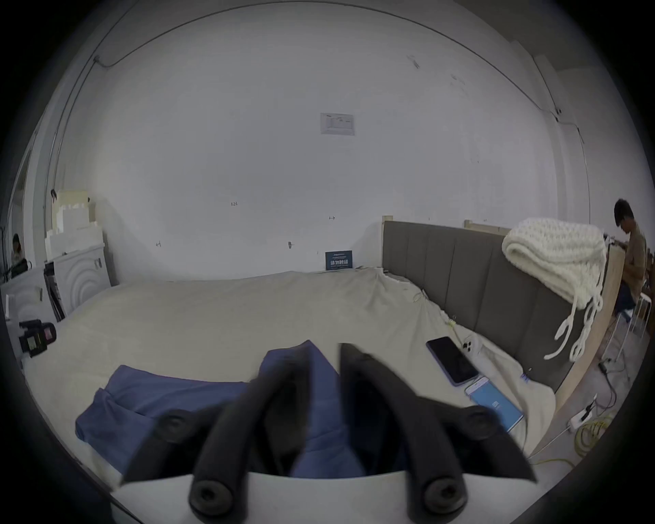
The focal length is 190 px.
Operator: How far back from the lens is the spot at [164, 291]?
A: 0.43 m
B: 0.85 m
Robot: B
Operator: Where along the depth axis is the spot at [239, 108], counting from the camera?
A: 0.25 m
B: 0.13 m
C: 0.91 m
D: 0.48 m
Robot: C
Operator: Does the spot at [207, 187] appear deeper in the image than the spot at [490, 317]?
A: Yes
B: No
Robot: A
